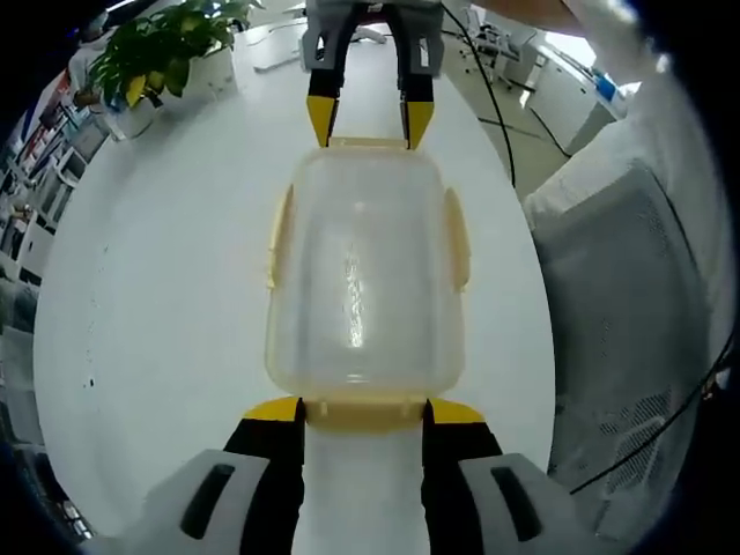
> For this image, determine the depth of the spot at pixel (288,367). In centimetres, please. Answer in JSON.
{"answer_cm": 17.7}
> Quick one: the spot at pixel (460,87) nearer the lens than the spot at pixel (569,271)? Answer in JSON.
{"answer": false}
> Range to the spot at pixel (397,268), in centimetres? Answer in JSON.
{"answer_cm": 19.6}
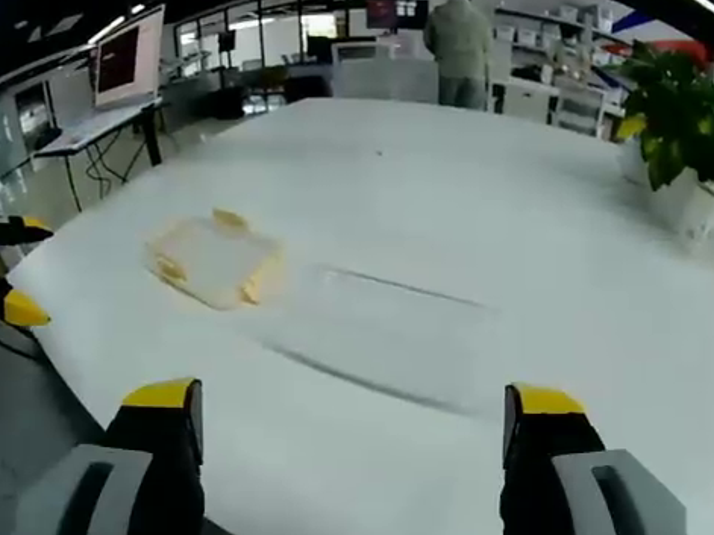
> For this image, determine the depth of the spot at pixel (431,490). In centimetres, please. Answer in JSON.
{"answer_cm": 15.7}
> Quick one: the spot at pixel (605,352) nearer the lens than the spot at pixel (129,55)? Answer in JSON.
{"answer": true}
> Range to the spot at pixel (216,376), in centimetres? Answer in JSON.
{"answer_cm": 22.2}
